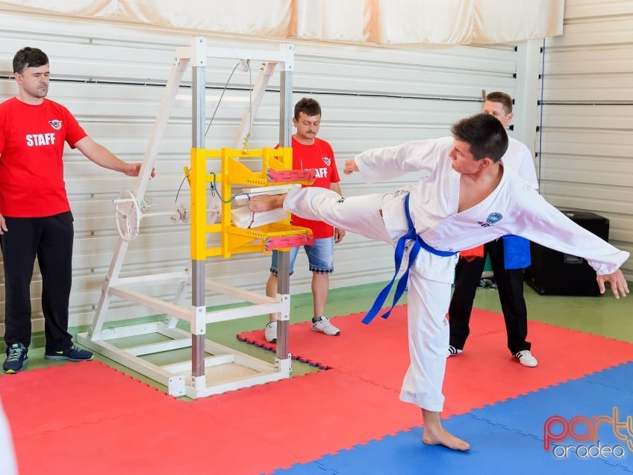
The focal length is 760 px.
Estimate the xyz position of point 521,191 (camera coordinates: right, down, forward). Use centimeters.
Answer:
(90, -20, 334)

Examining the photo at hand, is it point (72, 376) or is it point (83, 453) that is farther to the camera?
point (72, 376)

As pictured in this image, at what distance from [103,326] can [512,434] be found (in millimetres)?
2975

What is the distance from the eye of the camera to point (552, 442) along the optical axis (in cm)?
370

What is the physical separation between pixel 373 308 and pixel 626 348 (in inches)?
98.4

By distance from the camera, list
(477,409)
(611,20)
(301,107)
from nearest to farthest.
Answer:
(477,409)
(301,107)
(611,20)

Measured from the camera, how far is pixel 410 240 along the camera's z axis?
3.53 meters

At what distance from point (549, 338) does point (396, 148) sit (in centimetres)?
254

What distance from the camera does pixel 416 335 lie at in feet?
11.3

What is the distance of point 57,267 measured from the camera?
4695mm

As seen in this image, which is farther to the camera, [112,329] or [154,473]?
[112,329]

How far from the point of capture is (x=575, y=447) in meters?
3.66

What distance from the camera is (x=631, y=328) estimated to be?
599cm

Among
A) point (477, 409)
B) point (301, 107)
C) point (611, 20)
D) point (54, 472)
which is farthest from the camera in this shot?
point (611, 20)

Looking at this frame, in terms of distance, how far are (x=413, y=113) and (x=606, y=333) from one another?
106 inches

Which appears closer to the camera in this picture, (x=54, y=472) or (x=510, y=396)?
(x=54, y=472)

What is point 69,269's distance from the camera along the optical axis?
4.76m

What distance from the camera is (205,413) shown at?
13.1 feet

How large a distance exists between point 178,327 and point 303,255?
136 cm

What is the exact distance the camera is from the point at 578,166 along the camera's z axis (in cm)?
789

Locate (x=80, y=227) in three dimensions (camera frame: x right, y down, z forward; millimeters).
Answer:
(-1613, -69, 5176)

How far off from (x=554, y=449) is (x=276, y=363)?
172 centimetres

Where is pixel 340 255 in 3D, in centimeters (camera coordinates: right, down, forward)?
(21, 16, 680)
